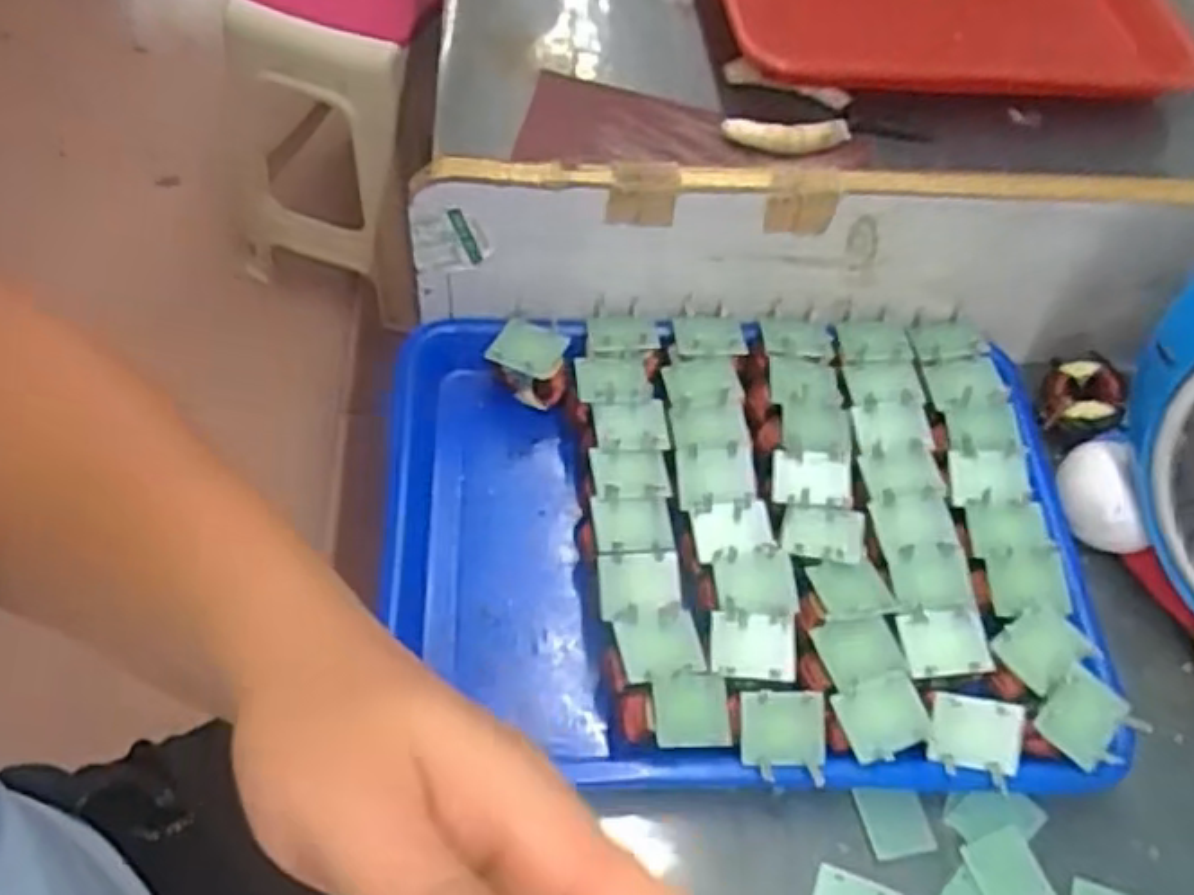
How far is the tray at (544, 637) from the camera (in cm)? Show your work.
Edges: (380, 553), (1135, 734)
Physical size ≈ 38.1 cm
Size in pixels = √((1135 − 380)² + (734 − 553)²) = 776 px
Focal length ≈ 1040 px
Distance from the camera = focal length × physical size / size in pixels = 1040 × 38.1 / 776 = 51.1 cm
